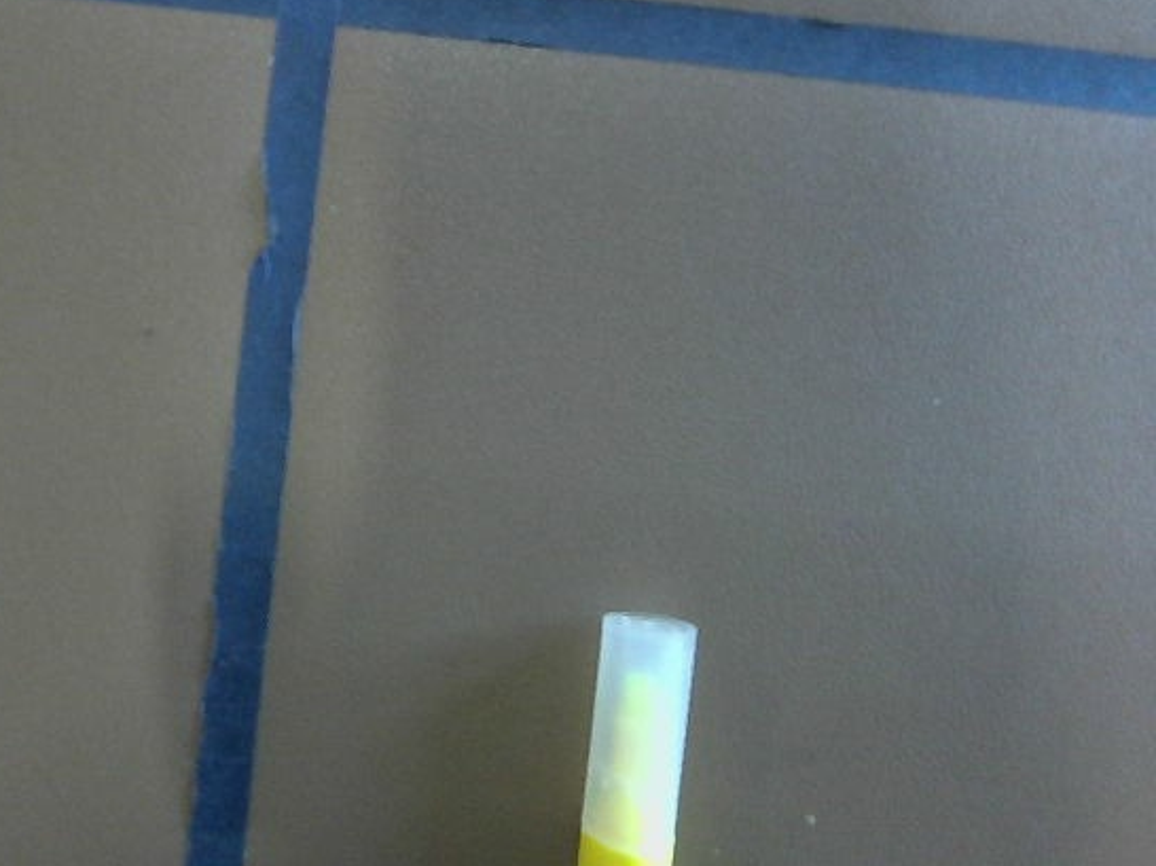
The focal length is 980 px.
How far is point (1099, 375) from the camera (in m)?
0.171
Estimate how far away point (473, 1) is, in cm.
17.0
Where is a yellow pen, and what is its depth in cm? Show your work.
Position in the image: (631, 767)
Opposite edges: (587, 771), (680, 781)
Apparent span = √((680 - 587)² + (781 - 771)²) = 94 px
Real span ≈ 1.5 cm
Depth = focal length · real span / apparent span = 980 · 1.5 / 94 = 15.6 cm
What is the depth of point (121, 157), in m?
0.169
